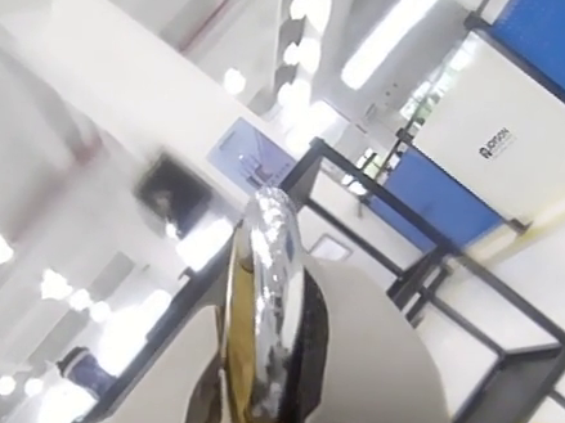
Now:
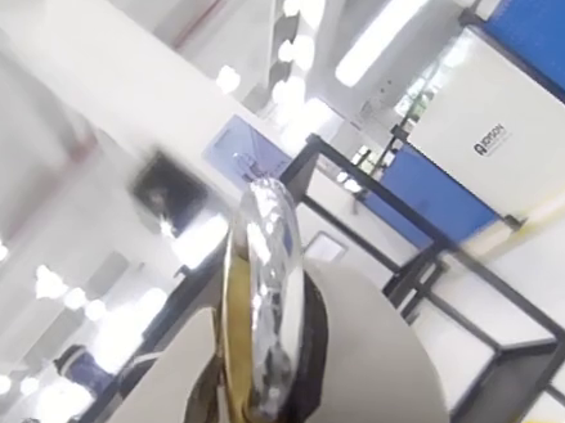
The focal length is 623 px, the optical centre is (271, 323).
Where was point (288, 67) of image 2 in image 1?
[294, 70]
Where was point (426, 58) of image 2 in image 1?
[432, 61]
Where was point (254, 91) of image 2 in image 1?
[259, 94]
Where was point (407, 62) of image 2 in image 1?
[412, 65]
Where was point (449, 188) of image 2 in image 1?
[454, 191]
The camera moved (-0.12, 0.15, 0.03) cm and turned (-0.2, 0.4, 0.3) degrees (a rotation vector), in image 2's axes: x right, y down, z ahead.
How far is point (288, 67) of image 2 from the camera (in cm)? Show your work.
Same point in image 1: (294, 70)
Lens distortion: small
Without the rotation = (294, 70) rotated by (0.2, -0.4, -0.3) degrees = (288, 67)
Shift in x = 288 - 288 = 0 px, too small to triangulate
Depth by eye: about 633.1 cm
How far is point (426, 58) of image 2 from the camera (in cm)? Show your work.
Same point in image 1: (432, 61)
Lens distortion: small
Without the rotation = (432, 61) rotated by (0.2, -0.4, -0.3) degrees = (426, 58)
Shift in x = 426 - 426 = 0 px, too small to triangulate
Depth by eye: about 570.7 cm
